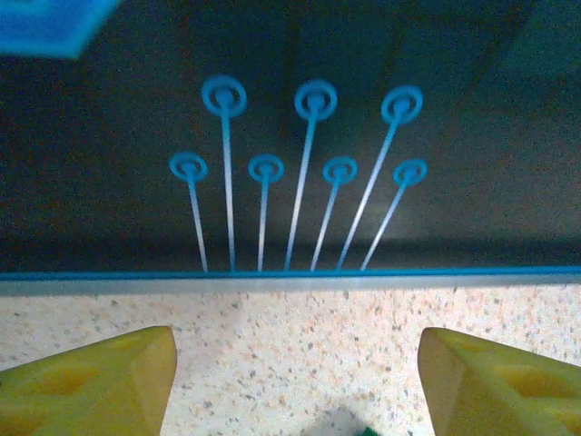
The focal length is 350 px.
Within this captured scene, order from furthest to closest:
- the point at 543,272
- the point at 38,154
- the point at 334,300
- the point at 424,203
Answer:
the point at 543,272, the point at 334,300, the point at 424,203, the point at 38,154

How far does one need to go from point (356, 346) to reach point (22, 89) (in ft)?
0.666

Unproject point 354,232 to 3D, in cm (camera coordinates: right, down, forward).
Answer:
(4.0, 0.9, 21.9)

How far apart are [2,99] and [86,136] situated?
0.030m

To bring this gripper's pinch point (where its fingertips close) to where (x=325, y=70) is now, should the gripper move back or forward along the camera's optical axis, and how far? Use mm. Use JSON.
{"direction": "forward", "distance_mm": 39}

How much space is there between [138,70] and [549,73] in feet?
0.523

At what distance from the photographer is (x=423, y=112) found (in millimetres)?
151

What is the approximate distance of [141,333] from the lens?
0.277 feet

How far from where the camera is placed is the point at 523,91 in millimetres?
146

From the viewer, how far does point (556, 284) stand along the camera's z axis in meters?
0.251

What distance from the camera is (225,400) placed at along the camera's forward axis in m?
0.186

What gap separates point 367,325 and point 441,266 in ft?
0.243

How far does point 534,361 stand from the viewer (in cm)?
7.1

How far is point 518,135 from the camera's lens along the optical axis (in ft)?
0.545

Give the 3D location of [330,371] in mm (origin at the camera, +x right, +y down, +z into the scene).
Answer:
(23, 88, 200)

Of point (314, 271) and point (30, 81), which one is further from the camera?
point (314, 271)

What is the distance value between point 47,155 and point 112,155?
0.091ft

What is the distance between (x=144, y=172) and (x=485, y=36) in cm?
15.2

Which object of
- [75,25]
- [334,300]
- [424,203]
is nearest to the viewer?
[75,25]

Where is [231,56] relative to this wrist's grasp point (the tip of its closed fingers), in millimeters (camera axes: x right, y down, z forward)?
(-22, -92, 32)

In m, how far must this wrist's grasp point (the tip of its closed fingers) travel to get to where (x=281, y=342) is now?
0.121

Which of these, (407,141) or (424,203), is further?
(424,203)

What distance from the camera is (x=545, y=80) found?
14.2cm

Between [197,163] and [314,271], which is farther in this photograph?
[314,271]

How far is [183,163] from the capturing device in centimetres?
16.5

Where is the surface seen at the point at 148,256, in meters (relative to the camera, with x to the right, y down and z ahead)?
(-0.090, 0.025, 0.223)

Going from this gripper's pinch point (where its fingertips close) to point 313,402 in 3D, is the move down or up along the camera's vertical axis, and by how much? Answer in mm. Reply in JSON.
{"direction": "down", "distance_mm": 66}
